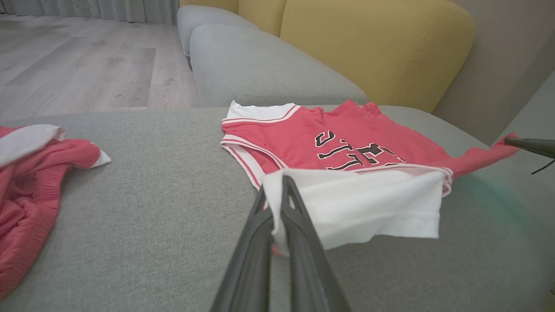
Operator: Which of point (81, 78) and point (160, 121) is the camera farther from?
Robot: point (81, 78)
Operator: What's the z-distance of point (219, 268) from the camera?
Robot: 18.0 centimeters
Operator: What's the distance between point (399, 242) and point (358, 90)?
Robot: 69.4 centimeters
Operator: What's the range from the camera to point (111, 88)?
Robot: 117.8 centimeters
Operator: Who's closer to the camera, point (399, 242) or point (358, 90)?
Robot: point (399, 242)
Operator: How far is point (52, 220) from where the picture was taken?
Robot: 17.9 centimeters
